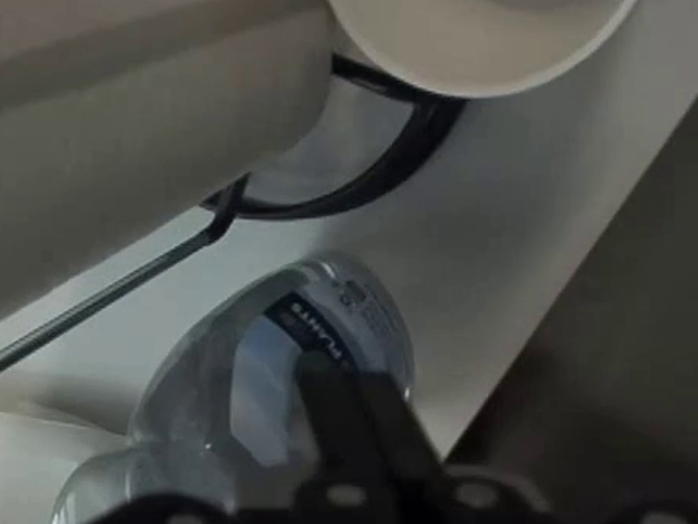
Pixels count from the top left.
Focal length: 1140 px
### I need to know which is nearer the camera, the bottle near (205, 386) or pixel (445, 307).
bottle near (205, 386)

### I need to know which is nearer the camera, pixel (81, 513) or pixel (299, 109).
pixel (81, 513)

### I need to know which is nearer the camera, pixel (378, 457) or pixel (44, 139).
pixel (378, 457)

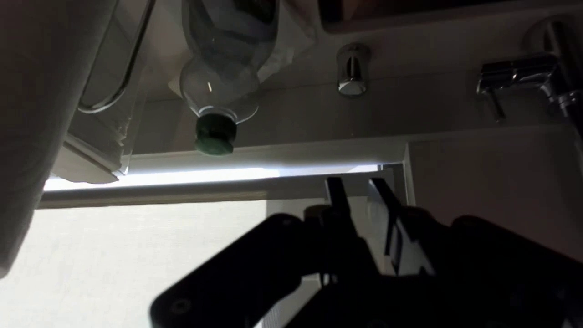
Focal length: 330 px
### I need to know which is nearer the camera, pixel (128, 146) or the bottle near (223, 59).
bottle near (223, 59)

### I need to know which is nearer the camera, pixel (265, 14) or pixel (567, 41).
pixel (265, 14)

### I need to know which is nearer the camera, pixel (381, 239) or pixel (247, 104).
pixel (381, 239)

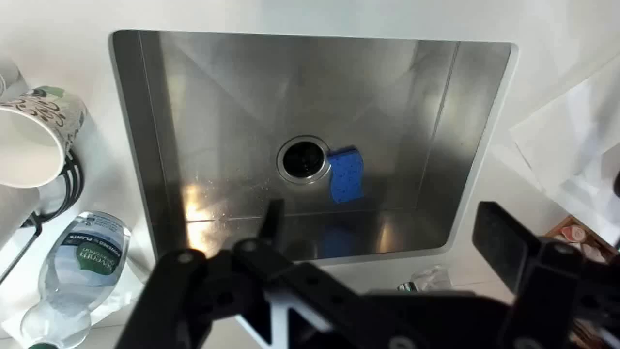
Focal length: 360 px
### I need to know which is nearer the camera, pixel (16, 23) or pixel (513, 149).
pixel (16, 23)

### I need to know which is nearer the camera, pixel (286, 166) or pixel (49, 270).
pixel (49, 270)

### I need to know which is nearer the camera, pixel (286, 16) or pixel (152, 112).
pixel (286, 16)

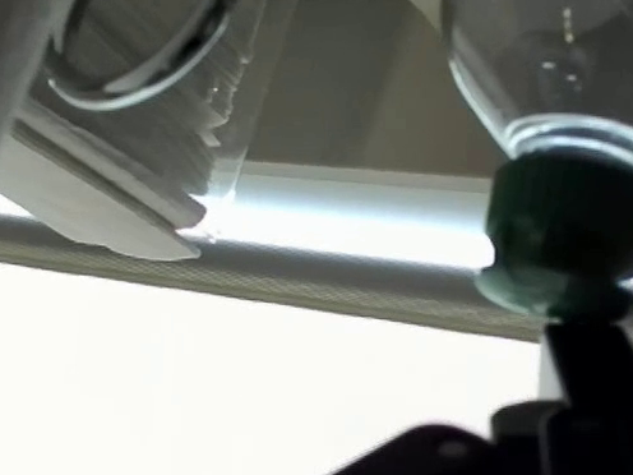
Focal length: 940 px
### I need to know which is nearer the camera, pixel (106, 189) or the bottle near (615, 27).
bottle near (615, 27)

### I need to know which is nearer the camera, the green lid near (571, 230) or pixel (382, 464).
pixel (382, 464)

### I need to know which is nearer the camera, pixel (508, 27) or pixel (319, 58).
pixel (508, 27)

